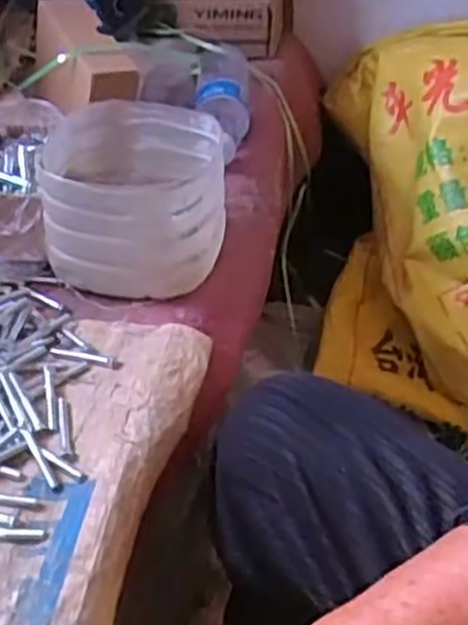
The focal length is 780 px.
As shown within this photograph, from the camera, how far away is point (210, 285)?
68.2 centimetres

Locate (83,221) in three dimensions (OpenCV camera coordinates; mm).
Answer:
(-121, -74, 615)

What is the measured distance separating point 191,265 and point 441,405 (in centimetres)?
46.7

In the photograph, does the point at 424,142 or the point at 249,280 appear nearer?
the point at 249,280

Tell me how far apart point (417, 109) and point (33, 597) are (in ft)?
2.497

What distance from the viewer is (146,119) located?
2.298 feet

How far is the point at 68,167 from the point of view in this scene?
736 mm

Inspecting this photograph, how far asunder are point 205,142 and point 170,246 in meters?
0.126

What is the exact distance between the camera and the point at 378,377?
38.89 inches

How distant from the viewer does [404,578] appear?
35.8cm

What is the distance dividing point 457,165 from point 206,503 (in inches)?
20.16

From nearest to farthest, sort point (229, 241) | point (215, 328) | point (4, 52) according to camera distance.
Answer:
1. point (215, 328)
2. point (229, 241)
3. point (4, 52)

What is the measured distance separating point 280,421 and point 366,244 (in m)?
0.607

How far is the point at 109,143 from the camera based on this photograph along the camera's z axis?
2.360ft

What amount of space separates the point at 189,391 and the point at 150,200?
0.150 m

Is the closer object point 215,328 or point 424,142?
point 215,328

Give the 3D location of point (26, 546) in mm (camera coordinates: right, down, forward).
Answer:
(-131, 148, 485)

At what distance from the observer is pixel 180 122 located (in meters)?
0.697

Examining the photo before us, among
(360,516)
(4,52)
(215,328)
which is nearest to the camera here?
(360,516)

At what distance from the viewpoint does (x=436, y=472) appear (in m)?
0.497

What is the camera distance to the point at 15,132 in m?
0.776

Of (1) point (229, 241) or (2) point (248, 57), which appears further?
(2) point (248, 57)

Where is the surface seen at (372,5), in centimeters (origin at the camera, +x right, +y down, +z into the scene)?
(19.7, -44.5, 114.8)
